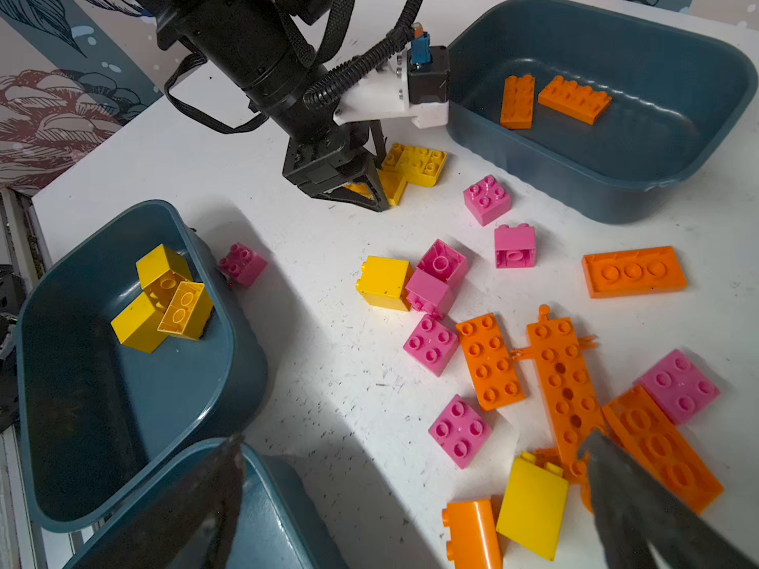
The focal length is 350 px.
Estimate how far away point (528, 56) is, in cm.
39.7
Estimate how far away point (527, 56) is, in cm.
39.7
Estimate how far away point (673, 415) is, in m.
0.212
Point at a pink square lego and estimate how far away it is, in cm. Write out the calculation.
Location: (676, 384)
Endpoints: (658, 405), (698, 370)
Size in the image = √((698 − 658)² + (405 − 370)²) = 53 px
True size ≈ 3.3 cm
Depth = focal length × true size ÷ size in the image = 350 × 3.3 ÷ 53 = 21.8 cm
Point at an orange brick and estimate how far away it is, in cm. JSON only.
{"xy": [652, 439], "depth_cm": 21.3}
